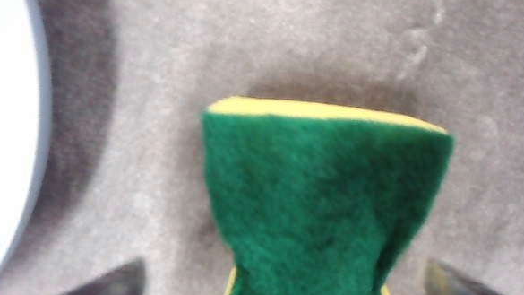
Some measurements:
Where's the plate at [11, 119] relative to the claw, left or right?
left

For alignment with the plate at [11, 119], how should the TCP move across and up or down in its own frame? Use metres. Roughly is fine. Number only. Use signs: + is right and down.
-0.09, -0.05

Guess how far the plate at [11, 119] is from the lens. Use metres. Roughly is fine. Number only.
0.13

